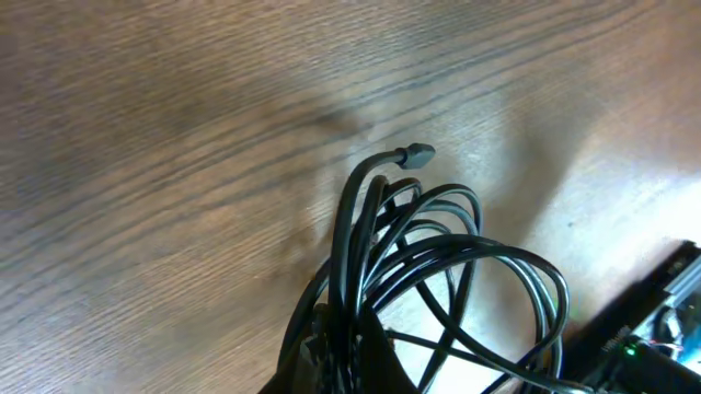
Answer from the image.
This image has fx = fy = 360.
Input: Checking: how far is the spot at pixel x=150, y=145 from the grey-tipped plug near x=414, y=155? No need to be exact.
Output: 12 cm
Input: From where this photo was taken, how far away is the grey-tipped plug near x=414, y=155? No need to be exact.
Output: 19 cm
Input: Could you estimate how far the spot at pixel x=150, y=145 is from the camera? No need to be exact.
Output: 14 cm
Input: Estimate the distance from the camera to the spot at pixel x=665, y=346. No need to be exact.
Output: 42 cm
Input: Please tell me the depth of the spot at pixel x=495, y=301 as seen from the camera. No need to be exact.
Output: 29 cm
